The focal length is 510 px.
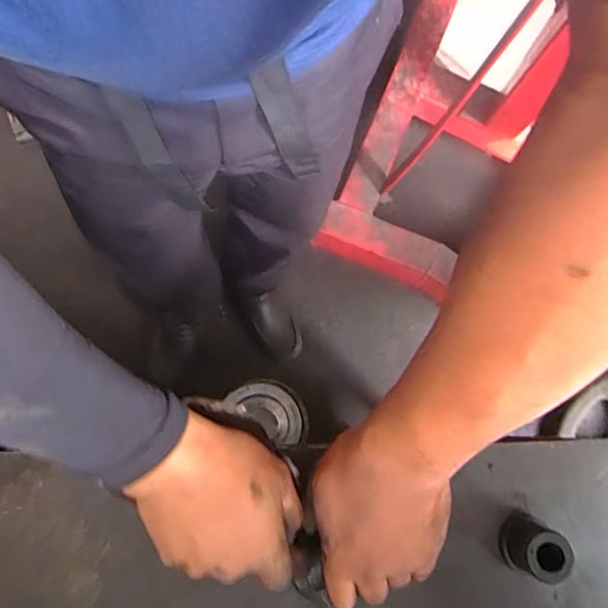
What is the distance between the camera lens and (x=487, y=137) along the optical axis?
123.5 centimetres

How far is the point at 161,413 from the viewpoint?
311 mm

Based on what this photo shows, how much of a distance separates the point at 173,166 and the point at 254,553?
36.1 centimetres

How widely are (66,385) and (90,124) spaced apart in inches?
11.63

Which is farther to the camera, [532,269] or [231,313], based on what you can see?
[231,313]

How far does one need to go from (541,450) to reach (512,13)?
5.329 feet

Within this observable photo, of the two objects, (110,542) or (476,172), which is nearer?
(110,542)

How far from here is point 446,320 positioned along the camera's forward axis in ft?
0.846

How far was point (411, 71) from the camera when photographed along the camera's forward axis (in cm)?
122.3

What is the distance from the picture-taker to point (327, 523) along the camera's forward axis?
37.7 centimetres

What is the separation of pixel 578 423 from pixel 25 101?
1.376m

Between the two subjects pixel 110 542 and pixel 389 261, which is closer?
pixel 110 542

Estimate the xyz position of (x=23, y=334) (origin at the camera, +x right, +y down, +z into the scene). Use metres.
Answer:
(-0.144, 0.016, 0.265)

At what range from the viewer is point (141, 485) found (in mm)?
316

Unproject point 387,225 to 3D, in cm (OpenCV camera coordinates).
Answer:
(18.6, -17.4, 114.9)

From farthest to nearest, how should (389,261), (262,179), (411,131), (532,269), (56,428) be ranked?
(411,131) > (389,261) > (262,179) > (56,428) > (532,269)

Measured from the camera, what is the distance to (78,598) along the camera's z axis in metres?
0.425

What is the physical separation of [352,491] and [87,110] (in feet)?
1.294

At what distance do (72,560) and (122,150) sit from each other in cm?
37.0

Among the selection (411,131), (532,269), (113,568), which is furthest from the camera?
(411,131)

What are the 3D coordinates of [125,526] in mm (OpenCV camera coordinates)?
(-156, 194, 448)

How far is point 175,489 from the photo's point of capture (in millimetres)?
321

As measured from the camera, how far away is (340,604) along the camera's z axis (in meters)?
0.387
